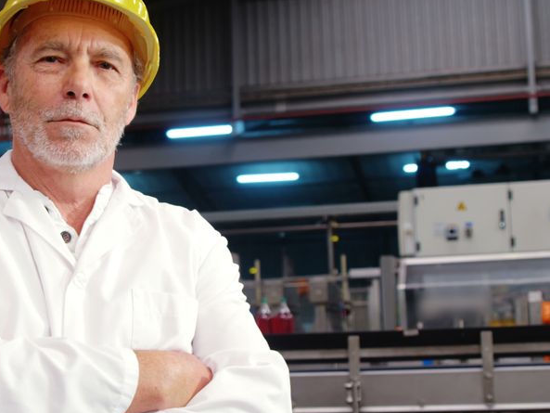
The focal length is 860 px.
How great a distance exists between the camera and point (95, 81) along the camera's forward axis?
4.14 ft

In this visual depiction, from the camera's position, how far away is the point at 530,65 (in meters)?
8.80

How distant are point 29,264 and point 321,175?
32.1 feet

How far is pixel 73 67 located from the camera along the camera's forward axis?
4.09ft

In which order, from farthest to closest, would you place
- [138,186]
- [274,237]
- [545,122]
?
[274,237] > [138,186] > [545,122]

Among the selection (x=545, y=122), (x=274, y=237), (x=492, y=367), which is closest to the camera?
(x=492, y=367)

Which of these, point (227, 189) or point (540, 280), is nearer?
point (540, 280)

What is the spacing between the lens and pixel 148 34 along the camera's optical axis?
1.36m

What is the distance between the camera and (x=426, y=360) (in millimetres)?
4041

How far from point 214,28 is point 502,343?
22.9ft

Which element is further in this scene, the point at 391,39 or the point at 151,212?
the point at 391,39

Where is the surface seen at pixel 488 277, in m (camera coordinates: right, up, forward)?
(1.58, -0.52, 6.49)

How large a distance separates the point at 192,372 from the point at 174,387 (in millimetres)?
53

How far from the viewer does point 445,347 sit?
376 cm

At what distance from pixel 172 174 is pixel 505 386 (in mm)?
7040

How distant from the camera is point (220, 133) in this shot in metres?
9.53

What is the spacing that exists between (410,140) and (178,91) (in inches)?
108

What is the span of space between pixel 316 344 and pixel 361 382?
253 millimetres

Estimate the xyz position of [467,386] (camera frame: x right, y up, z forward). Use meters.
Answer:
(0.83, -0.77, 3.76)

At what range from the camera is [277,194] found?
11.6 metres

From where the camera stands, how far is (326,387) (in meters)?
3.81

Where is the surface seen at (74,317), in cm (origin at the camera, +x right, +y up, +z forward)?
(-27, -15, 115)

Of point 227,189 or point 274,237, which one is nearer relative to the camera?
point 227,189
